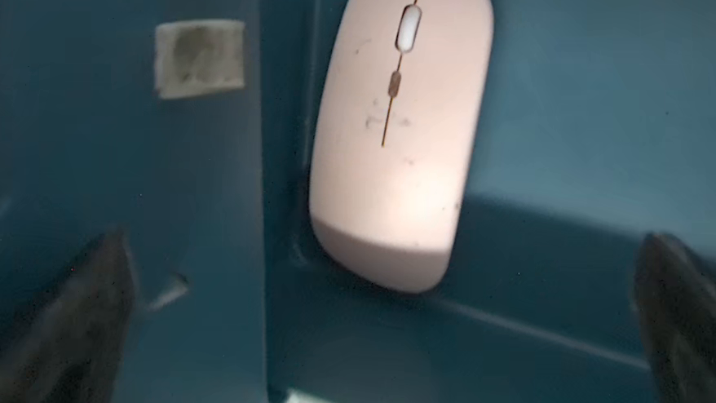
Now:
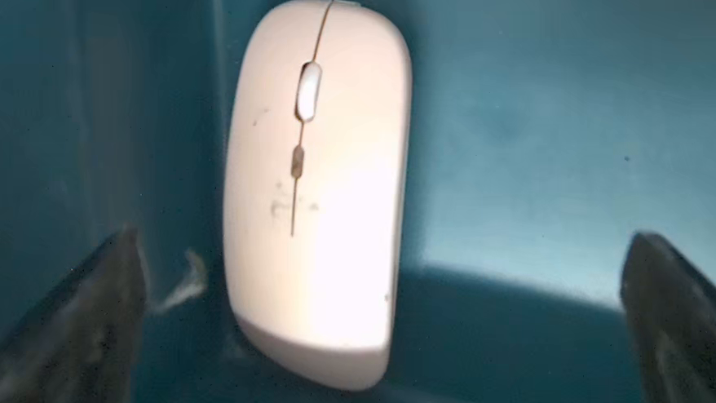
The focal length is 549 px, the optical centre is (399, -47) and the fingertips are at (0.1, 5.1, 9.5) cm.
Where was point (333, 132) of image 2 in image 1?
[426, 63]
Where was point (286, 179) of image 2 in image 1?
[382, 98]
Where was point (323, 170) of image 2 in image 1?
[415, 93]
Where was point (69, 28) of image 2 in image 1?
out of view
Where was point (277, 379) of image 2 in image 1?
[337, 282]
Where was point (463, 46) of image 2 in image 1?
[533, 11]
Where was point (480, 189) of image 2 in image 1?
[537, 131]
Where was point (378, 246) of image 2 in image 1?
[451, 165]
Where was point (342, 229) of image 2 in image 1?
[427, 143]
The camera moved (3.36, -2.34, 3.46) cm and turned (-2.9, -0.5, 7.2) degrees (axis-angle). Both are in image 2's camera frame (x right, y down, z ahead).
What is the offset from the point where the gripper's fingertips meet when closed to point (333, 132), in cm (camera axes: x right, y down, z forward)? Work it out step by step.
Match in image 1: (426, 63)
Lens distortion: small
Without the rotation = (426, 63) rotated by (2.9, 0.5, -7.2) degrees = (442, 30)
Parallax in x = 442 - 333 = 109 px
Pixels from centre = 442 - 399 = 43 px
Depth = (focal length × move right - pixels from centre × move ahead) / parallax = (549 × 3.36 - 43 × 3.46) / 109 = (1844.64 - 148.78) / 109 = 1695.86 / 109 = 15.6 cm
Right of the camera ≈ -1.9 cm
Down from the camera ≈ 4.7 cm
Offset = (right, down, depth) - fingertips = (-1.9, 4.7, 15.6) - (0.1, 5.1, 9.5) = (-2.0, -0.4, 6.1) cm
Would the fingertips close on that exact spot? no
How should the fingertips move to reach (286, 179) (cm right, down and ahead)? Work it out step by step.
Match in image 1: (382, 98)
Lens distortion: small
Without the rotation = (382, 98) rotated by (2.9, 0.5, -7.2) degrees = (403, 69)
Parallax in x = 403 - 286 = 117 px
Pixels from centre = 403 - 399 = 4 px
Depth = (focal length × move right - pixels from centre × move ahead) / parallax = (549 × 3.36 - 4 × 3.46) / 117 = (1844.64 - 13.84) / 117 = 1830.8 / 117 = 15.6 cm
Right of the camera ≈ -3.2 cm
Down from the camera ≈ 6.0 cm
Offset = (right, down, depth) - fingertips = (-3.2, 6.0, 15.6) - (0.1, 5.1, 9.5) = (-3.3, 0.9, 6.1) cm
Would the fingertips close on that exact spot? no
